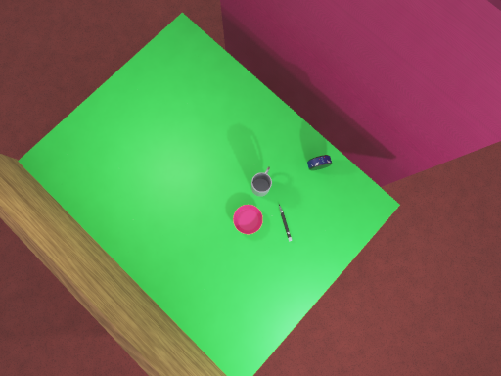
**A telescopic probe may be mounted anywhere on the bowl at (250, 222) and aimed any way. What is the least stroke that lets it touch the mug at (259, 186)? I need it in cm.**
4 cm.

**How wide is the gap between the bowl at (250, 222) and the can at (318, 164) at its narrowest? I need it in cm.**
23 cm.

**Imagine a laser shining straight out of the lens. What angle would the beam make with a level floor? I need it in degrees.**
81 deg.

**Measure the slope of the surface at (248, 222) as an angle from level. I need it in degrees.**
0 deg.

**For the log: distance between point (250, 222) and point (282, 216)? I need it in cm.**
12 cm.

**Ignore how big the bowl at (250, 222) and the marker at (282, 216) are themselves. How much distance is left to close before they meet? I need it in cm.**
7 cm.

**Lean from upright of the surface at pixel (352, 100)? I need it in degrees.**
0 deg.

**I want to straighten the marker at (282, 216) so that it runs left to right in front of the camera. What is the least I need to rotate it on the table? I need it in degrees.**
74 deg.

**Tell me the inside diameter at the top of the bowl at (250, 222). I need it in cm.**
10 cm.

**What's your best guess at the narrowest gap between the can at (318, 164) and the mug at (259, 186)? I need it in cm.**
14 cm.

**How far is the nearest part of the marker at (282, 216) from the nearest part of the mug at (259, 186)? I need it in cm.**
6 cm.

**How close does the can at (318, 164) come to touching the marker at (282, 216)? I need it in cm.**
17 cm.

